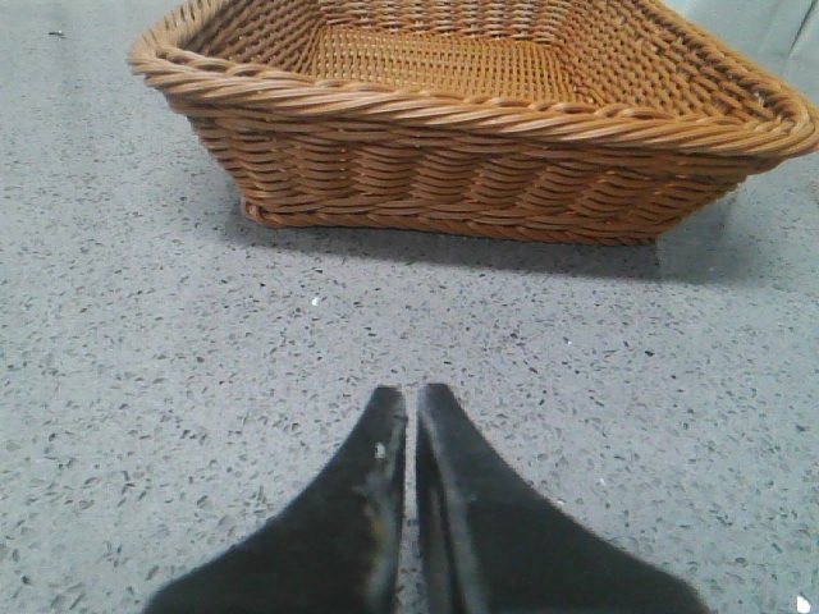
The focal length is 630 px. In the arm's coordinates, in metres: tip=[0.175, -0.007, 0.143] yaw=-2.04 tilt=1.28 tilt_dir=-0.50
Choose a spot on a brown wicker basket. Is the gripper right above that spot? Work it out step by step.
Brown wicker basket: at (535, 120)
Going straight down, the gripper lands at: (382, 578)
Offset right in the image ≈ 0.037 m
Offset up in the image ≈ 0.116 m
Image right, in the arm's axes = (cos(yaw), sin(yaw)) = (cos(-2.04), sin(-2.04)) = (-0.452, -0.892)
Image up, in the arm's axes = (-sin(yaw), cos(yaw)) = (0.892, -0.452)
Move = offset right * image right + offset up * image up = 0.037 * (-0.452, -0.892) + 0.116 * (0.892, -0.452) = (0.087, -0.085) m
Target = tip + move = (0.175, -0.007) + (0.087, -0.085) = (0.262, -0.092) m
Length of the move = sqrt(0.087^2 + (-0.085)^2) = 0.122 m
Lined up (within 0.02 m)? 0.122 >= 0.02, so no
